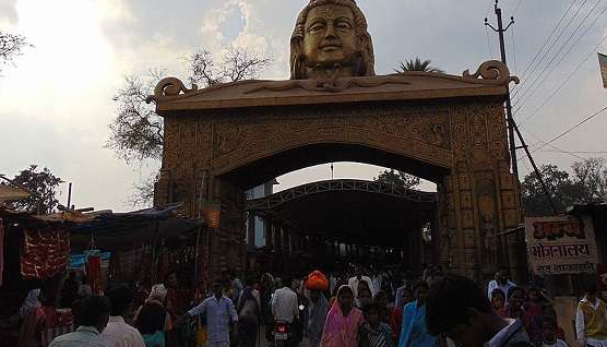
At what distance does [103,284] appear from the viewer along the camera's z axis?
386 inches

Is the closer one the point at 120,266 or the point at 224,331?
the point at 224,331

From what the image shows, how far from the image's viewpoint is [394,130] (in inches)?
560

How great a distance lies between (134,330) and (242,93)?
11.9 meters

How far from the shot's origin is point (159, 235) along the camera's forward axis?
10345 mm

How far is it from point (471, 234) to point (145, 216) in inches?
352

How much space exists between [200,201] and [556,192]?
3700 centimetres

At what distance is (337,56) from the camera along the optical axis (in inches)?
609

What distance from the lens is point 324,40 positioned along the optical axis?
51.6 ft

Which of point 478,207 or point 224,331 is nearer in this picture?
point 224,331

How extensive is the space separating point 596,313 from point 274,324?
5.24 meters

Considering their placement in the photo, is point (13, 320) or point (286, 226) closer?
point (13, 320)

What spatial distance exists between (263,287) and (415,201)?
10.5 m

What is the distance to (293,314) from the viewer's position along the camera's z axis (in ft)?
29.1

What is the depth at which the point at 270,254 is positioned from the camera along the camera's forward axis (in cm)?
2440

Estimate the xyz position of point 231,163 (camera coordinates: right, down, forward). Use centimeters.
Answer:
(-219, -32, 1458)

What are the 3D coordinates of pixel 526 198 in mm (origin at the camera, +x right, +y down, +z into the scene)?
(20008, 2191, 42020)

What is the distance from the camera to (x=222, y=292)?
7485 mm

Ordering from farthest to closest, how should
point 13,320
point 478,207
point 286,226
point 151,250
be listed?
1. point 286,226
2. point 478,207
3. point 151,250
4. point 13,320

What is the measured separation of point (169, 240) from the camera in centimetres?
1311

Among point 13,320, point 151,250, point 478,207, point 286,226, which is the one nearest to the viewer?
point 13,320

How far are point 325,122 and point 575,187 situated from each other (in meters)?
36.4

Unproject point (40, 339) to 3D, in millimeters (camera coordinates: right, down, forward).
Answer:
(-3045, 1930, 5596)
